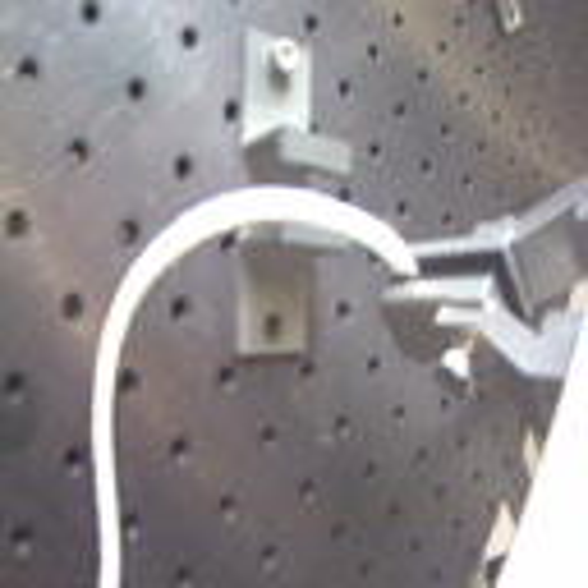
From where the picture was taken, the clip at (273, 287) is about 16 cm away.
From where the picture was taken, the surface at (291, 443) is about 17 cm away.
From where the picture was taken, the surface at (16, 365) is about 12 cm away.
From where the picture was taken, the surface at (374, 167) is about 20 cm away.
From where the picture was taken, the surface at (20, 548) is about 12 cm away.
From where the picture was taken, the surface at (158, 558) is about 14 cm away.
